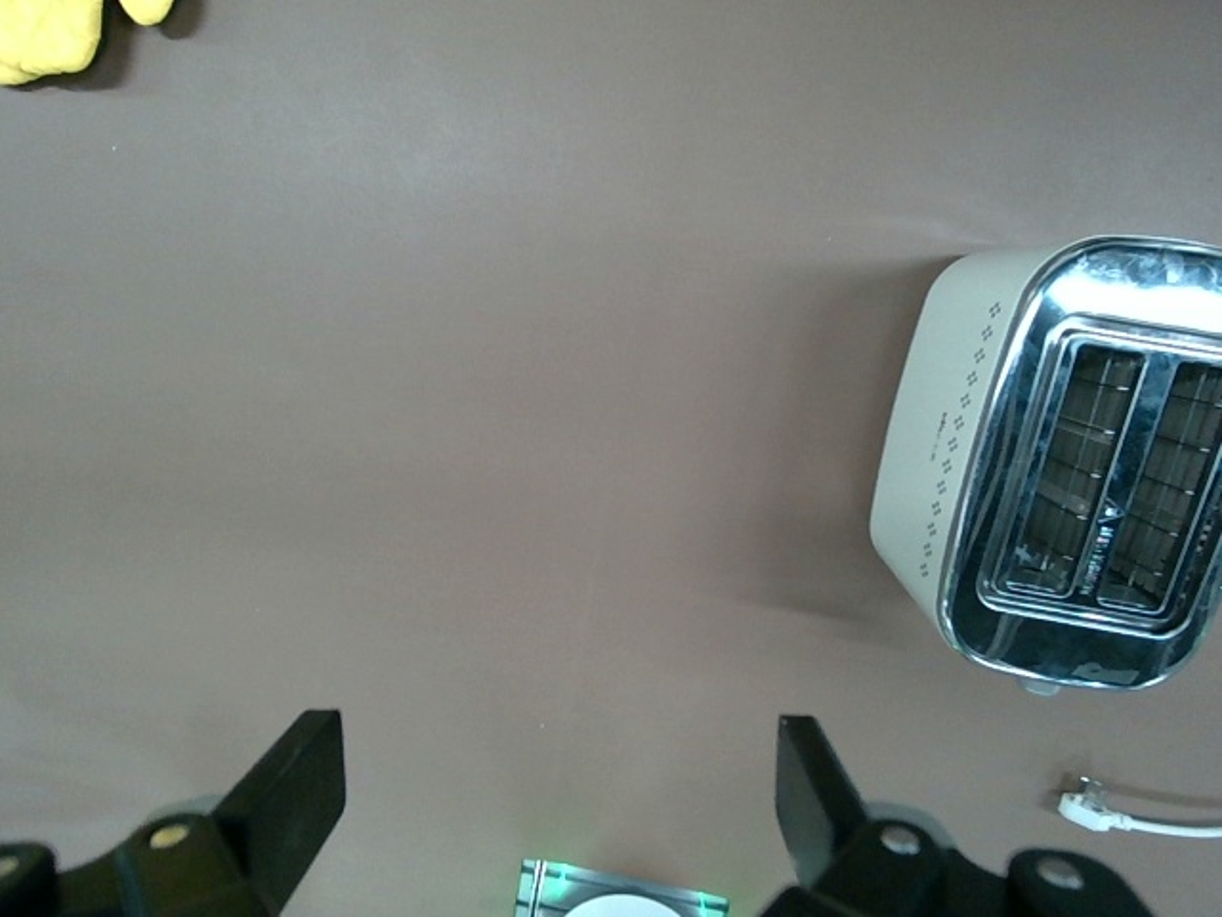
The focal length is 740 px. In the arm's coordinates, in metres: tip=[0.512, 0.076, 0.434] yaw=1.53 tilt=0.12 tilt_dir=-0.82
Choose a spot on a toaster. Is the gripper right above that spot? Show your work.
Toaster: pixel (1051, 488)
Where the gripper would land: (642, 427)
Gap right in the picture ≈ 0.244 m
Gap up in the picture ≈ -0.012 m
Picture right, in the arm's axes = (cos(yaw), sin(yaw)) = (cos(1.53), sin(1.53)) = (0.041, 0.999)
Picture up, in the arm's axes = (-sin(yaw), cos(yaw)) = (-0.999, 0.041)
Move = gap right × picture right + gap up × picture up = 0.244 × (0.041, 0.999) + (-0.012) × (-0.999, 0.041) = (0.022, 0.243) m
New position = tip + move = (0.512, 0.076) + (0.022, 0.243) = (0.534, 0.319) m
Length of the move = √(0.022² + 0.243²) = 0.244 m
Lined up (within 0.02 m)? 0.244 ≥ 0.02, so no
